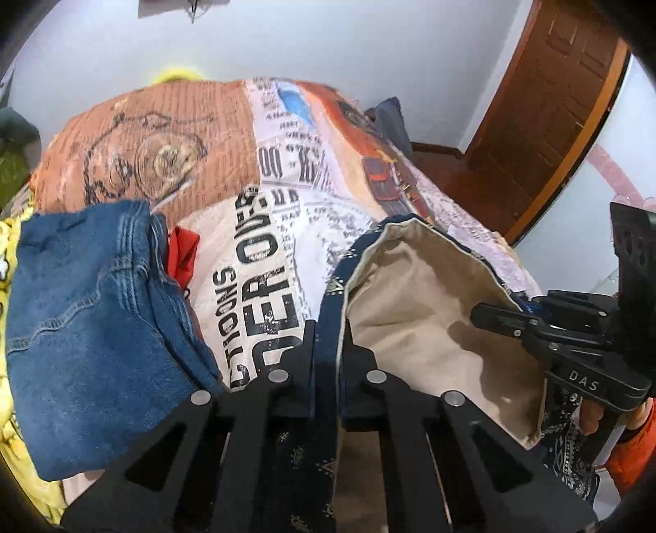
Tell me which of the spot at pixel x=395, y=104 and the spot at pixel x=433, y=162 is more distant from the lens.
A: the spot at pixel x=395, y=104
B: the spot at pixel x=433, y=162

B: the spot at pixel x=433, y=162

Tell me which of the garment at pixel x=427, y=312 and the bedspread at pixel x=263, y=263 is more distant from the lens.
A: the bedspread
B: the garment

A: the bedspread

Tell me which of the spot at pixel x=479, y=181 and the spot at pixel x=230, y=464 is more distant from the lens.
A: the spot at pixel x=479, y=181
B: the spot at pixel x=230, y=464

A: the spot at pixel x=479, y=181

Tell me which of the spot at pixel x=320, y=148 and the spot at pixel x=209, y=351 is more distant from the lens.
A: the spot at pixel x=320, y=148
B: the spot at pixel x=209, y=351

A: the spot at pixel x=320, y=148

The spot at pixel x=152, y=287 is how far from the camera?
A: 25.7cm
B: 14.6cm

B: 14.6cm

